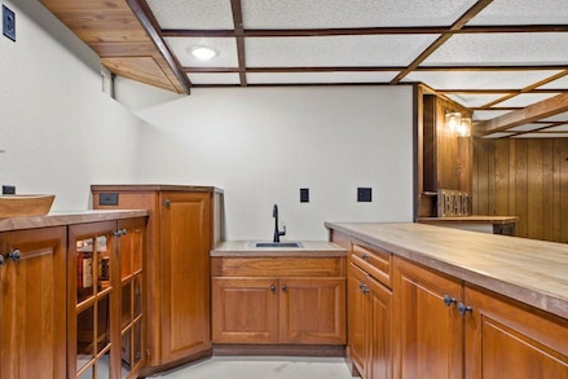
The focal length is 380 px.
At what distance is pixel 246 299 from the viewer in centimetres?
258

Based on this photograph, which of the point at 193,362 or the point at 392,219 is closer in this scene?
the point at 193,362

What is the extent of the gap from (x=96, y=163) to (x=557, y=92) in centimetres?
403

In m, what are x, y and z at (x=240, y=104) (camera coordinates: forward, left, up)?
(3.27, 0.39, 0.73)

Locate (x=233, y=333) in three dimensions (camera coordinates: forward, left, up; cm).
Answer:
(255, 36, -99)

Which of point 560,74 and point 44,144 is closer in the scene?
point 44,144

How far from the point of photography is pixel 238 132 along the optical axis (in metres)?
3.25

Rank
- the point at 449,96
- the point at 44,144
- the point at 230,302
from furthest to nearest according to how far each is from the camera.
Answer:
the point at 449,96 → the point at 230,302 → the point at 44,144

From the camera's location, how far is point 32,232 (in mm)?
1041

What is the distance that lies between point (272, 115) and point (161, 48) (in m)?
1.16

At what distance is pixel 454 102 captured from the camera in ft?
13.0

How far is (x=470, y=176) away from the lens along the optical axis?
4.15 m

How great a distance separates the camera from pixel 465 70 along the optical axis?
310cm

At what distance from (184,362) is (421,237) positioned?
1.67m

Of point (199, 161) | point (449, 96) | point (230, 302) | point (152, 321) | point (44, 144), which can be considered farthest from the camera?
point (449, 96)

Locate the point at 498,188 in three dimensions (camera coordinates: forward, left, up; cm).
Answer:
(663, -349, 1)

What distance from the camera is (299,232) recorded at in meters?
3.27

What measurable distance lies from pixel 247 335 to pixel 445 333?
165 cm

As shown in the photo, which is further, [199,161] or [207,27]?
[199,161]

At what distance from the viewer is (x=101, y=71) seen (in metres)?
2.61

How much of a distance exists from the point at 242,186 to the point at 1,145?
196 centimetres

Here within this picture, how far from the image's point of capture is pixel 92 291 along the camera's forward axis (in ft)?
4.88

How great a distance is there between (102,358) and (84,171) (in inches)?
44.1
